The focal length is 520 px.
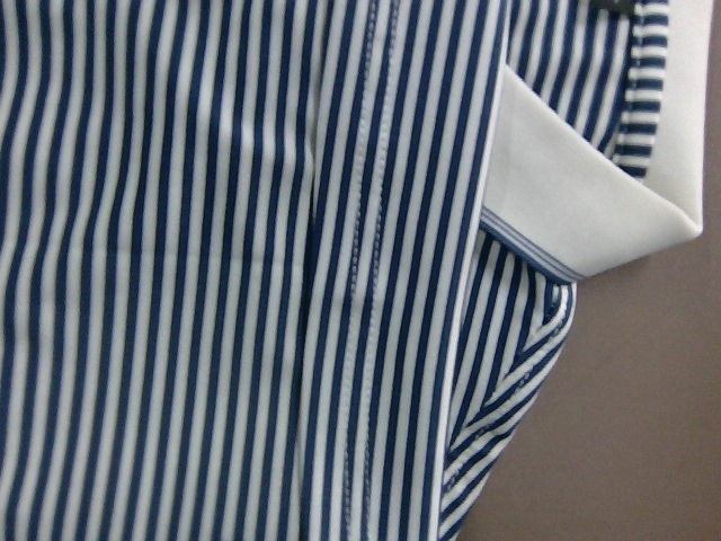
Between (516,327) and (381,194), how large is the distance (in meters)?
0.061

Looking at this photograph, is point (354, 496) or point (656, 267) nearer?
point (354, 496)

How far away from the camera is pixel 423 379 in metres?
0.154

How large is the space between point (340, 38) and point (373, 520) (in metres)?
0.141

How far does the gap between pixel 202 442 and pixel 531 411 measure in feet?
0.345

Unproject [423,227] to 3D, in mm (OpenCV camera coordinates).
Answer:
(18, -12, 153)

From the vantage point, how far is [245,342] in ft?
0.504

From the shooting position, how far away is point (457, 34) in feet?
0.487

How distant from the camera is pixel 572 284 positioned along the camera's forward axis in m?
0.170

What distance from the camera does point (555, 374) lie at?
0.174 metres

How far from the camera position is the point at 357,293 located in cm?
15.4

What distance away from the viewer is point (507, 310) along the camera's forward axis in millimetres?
166

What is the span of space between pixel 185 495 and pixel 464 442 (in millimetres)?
87

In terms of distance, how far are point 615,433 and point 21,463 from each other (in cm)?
18.5

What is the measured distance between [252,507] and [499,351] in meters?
0.089

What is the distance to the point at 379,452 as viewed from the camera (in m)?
0.157

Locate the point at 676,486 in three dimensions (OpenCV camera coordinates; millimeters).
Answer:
(111, 77, 184)

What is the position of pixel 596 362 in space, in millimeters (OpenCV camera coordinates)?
(79, 32, 176)

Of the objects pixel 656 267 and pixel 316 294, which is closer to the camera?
pixel 316 294

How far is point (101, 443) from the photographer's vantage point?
148mm

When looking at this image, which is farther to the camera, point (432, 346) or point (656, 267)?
point (656, 267)
